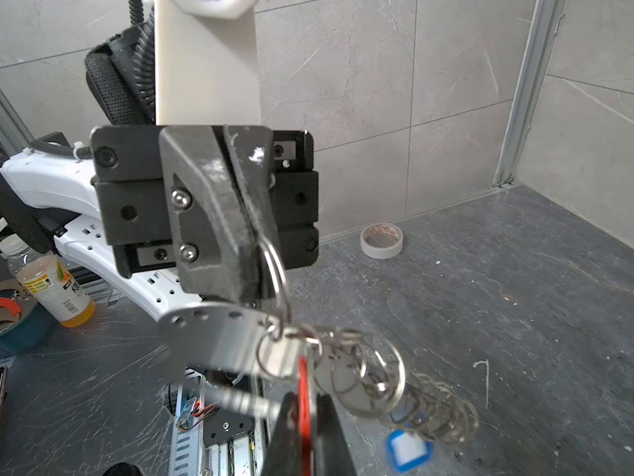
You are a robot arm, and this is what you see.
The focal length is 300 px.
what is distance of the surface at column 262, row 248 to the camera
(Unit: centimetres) 7.9 centimetres.
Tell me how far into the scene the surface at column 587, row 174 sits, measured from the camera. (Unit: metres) 0.643 metres.
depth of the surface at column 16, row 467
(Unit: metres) 0.426 metres.
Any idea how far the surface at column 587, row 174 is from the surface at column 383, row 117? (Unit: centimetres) 44.0 centimetres.
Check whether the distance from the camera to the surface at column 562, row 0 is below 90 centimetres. Yes.
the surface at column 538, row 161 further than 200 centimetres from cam No.
